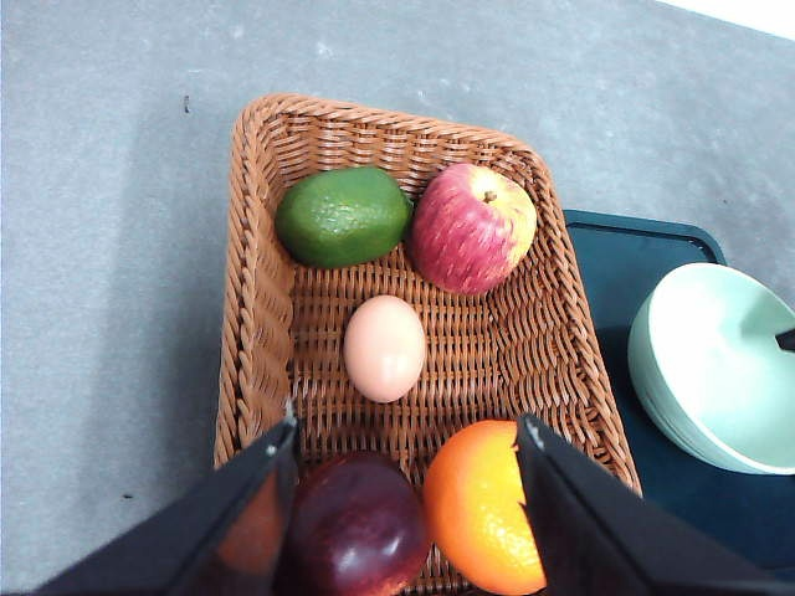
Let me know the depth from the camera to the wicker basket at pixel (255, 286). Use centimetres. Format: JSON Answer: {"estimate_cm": 26.8}
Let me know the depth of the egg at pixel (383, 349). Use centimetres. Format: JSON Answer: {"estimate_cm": 29.0}
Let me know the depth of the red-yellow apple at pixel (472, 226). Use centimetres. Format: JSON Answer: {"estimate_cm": 30.8}
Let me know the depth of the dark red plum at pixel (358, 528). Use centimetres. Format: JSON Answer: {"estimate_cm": 22.3}
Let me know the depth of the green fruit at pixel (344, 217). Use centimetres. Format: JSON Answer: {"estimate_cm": 30.3}
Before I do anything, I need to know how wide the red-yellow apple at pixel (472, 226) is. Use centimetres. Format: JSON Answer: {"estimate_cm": 6.9}
